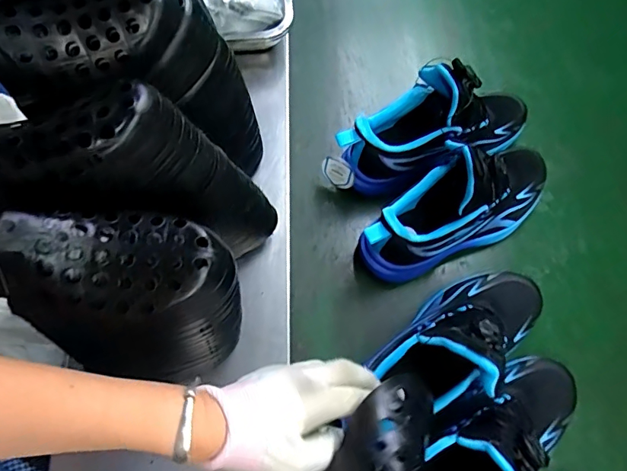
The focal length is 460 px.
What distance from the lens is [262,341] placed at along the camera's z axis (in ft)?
1.62

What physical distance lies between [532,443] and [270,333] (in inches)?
10.50

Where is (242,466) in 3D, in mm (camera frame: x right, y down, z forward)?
(-47, 153, 303)

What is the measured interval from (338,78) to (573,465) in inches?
22.22

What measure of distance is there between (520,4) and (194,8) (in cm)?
58.5

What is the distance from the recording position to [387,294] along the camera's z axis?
1.835 ft

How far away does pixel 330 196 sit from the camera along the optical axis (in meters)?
0.60

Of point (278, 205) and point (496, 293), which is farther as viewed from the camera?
point (278, 205)

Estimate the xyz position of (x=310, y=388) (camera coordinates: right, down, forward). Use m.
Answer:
(-0.003, 0.113, 0.336)

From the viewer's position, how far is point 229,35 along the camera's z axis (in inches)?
23.47

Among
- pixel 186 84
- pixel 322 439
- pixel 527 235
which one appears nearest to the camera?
pixel 322 439

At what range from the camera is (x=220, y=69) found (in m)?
0.42

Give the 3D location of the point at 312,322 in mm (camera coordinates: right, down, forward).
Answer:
(-1, 105, 552)

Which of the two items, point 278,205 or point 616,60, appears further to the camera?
point 616,60

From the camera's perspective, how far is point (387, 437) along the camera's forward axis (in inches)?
12.83

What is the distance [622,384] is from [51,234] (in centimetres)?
59.0

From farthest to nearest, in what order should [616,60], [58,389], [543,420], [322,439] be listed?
1. [616,60]
2. [543,420]
3. [322,439]
4. [58,389]

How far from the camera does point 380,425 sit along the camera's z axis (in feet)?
1.09

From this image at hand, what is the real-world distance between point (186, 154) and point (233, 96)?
11.7 cm

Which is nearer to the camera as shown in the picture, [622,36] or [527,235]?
[527,235]

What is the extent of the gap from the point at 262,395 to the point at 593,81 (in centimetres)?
67.5

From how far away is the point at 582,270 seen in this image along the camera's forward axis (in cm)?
56.6

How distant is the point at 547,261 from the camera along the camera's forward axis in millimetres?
570
